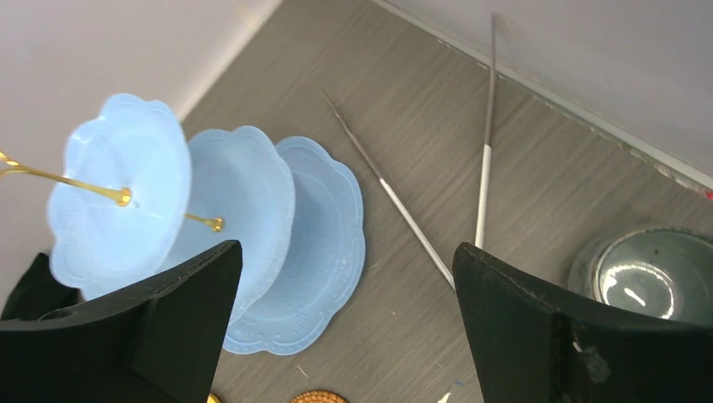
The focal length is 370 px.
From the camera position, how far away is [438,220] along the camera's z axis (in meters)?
0.37

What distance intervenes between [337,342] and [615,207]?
291 mm

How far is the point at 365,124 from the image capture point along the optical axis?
17.35 inches

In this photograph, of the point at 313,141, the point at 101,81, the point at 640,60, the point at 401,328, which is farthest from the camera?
the point at 101,81

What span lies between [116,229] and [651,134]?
1.447ft

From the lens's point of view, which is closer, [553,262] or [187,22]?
[553,262]

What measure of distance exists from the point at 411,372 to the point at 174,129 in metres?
0.29

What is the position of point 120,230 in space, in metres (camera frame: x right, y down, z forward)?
(-0.173, 0.021, 0.263)

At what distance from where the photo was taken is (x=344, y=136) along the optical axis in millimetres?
448

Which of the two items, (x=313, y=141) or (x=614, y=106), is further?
(x=313, y=141)

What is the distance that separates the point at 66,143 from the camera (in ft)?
1.73

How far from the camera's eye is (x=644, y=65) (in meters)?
0.28

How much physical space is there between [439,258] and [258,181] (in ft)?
0.63

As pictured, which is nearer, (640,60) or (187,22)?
(640,60)

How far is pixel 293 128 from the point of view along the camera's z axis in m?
0.48

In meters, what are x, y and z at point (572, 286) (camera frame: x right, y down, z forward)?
(0.159, 0.063, 0.267)

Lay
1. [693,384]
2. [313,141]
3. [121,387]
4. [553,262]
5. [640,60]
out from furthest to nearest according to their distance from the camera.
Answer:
[313,141], [553,262], [640,60], [121,387], [693,384]

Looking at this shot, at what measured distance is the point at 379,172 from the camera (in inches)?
16.34

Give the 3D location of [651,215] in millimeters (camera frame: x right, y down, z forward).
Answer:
(244, 12, 302)

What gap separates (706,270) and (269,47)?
55.2 cm

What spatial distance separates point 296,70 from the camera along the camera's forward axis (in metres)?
0.51

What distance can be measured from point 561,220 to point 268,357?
0.34m

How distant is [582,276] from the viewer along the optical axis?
24.9 centimetres
